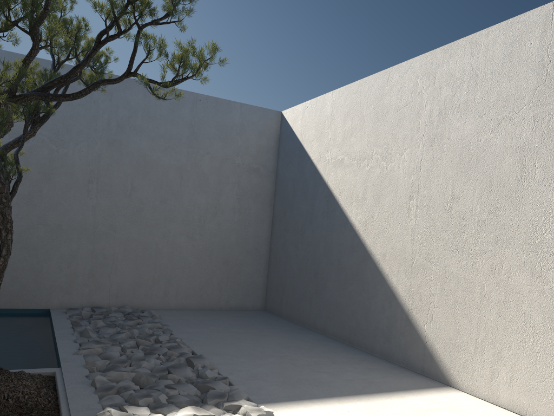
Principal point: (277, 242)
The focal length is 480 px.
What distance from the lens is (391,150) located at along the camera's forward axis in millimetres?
4510

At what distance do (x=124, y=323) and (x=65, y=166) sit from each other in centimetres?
195

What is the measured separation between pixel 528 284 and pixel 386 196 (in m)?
1.65

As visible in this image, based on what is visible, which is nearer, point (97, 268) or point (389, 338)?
point (389, 338)

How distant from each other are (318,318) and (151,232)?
228 centimetres

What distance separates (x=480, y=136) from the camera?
362cm

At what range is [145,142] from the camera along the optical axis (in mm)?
5793

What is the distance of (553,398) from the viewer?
2.99 meters

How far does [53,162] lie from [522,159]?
4678 millimetres

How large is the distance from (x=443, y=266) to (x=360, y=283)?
3.56 feet

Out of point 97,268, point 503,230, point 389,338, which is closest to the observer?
point 503,230

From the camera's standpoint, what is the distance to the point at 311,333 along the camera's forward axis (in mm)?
5303

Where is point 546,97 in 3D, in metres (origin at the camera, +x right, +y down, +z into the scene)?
(1.79, -0.96, 3.18)

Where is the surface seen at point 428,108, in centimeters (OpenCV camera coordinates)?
(130, -116, 413)

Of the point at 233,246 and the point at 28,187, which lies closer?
the point at 28,187

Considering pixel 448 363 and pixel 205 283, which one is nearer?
pixel 448 363

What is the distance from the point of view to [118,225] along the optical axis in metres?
5.70

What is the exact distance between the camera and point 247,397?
10.1 ft

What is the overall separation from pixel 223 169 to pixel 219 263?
1.23 meters

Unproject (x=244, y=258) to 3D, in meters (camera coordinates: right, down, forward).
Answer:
(-0.44, 0.21, 6.47)

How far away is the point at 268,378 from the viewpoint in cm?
351

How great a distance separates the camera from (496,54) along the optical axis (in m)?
3.54

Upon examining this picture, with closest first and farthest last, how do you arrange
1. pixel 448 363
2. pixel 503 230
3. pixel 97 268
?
1. pixel 503 230
2. pixel 448 363
3. pixel 97 268
